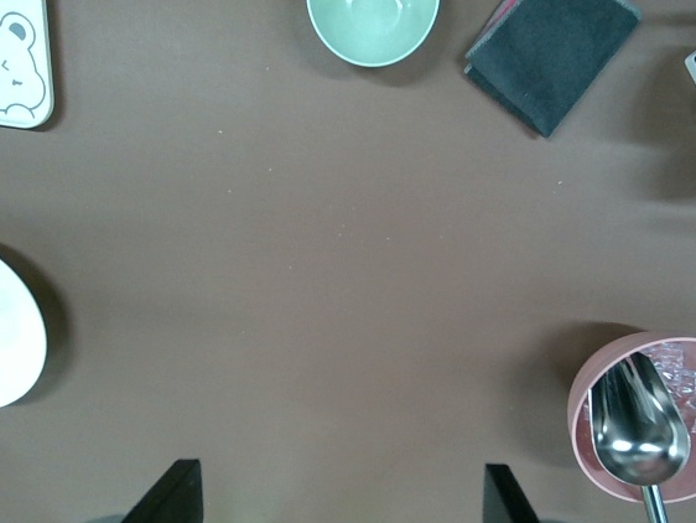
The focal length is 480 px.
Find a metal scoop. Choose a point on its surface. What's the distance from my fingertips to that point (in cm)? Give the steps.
Where the fingertips would meet: at (346, 474), depth ~ 16.4 cm
Metal scoop: at (640, 436), depth ~ 52.0 cm
Ahead = object depth - fingertip depth = 52.0 - 16.4 = 35.6 cm
Right of the fingertips ~ 29.8 cm
Down from the fingertips ~ 9.0 cm
Straight-line distance = sqrt(ahead**2 + right**2 + down**2) = sqrt(35.6**2 + 29.8**2 + 9.0**2) = 47.3 cm
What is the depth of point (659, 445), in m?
0.51
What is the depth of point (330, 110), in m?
0.51
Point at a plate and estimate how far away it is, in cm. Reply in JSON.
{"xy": [13, 341], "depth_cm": 58.9}
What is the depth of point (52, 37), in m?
0.50
